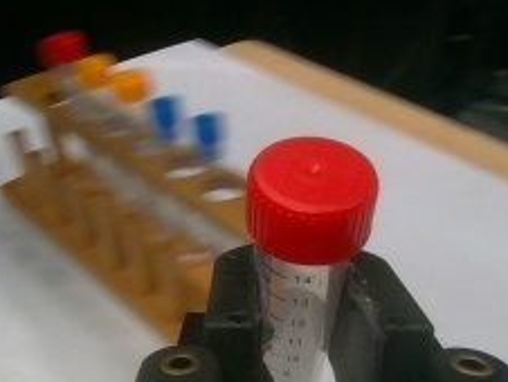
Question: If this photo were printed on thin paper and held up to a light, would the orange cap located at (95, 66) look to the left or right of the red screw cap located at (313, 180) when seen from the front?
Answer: left

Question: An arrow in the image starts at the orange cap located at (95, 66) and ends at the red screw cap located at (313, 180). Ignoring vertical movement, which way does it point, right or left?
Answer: right

